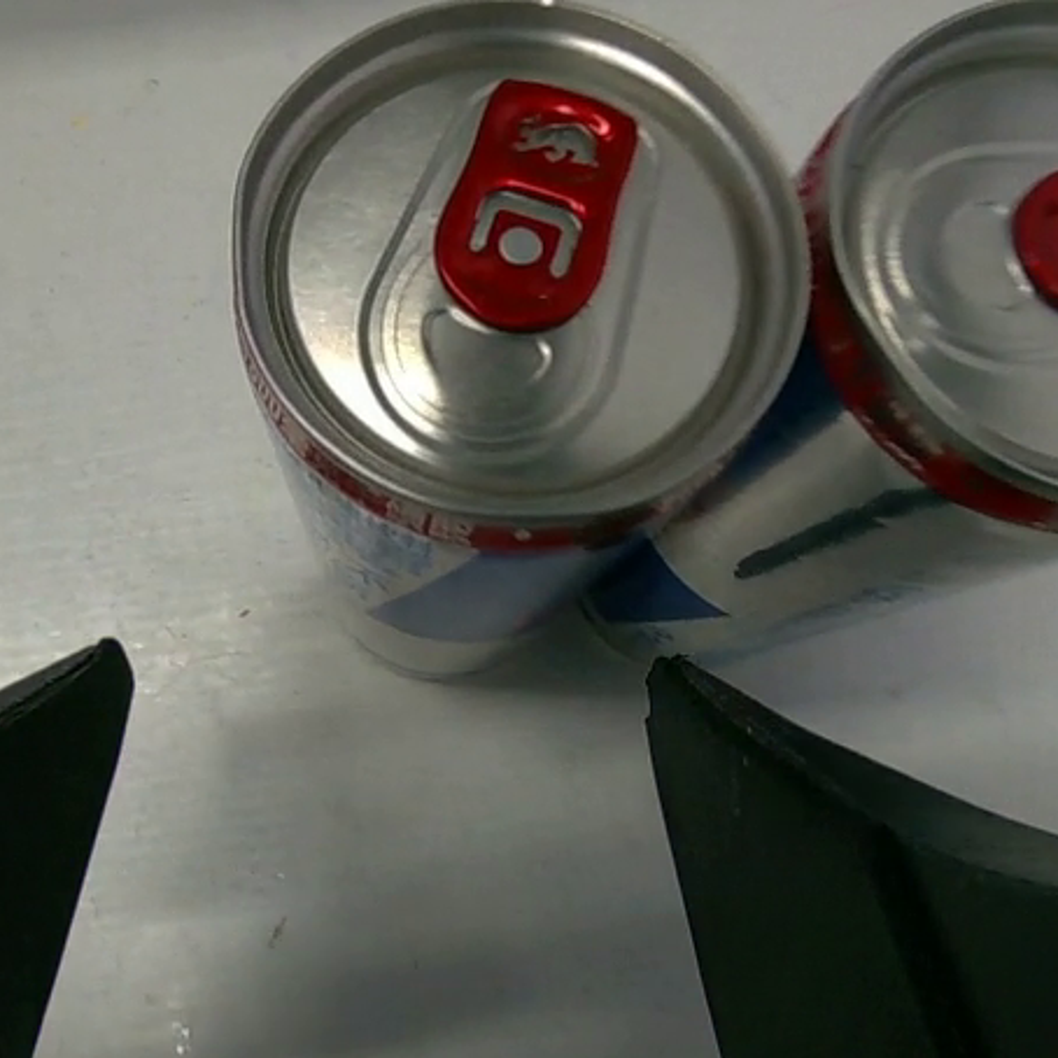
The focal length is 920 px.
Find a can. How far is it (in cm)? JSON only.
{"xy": [520, 262], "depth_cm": 8.0}
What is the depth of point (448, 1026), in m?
0.189
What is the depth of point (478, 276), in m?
0.080
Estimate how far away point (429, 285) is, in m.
0.080
